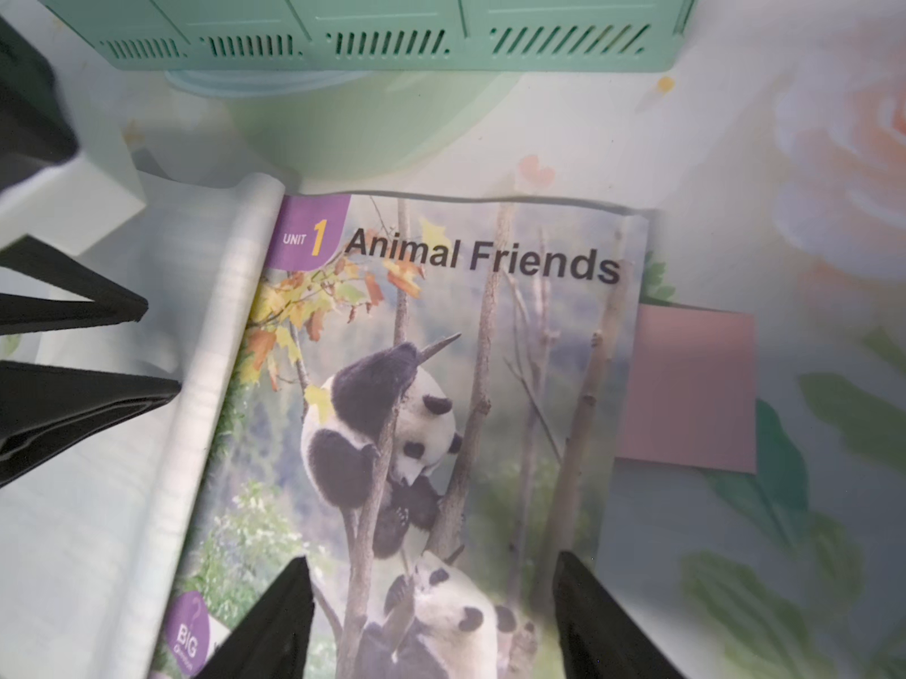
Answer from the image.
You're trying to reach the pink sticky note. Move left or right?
right

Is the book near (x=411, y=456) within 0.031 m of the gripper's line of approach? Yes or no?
yes

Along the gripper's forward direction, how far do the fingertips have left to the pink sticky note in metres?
about 0.05 m

